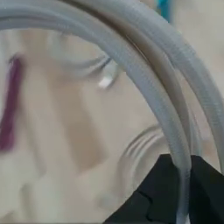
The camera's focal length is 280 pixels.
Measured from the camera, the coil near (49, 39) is 0.50 metres away.
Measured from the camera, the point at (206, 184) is 0.08 metres away.
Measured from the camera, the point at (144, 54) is 0.09 metres away.
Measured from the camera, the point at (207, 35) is 0.39 metres away.
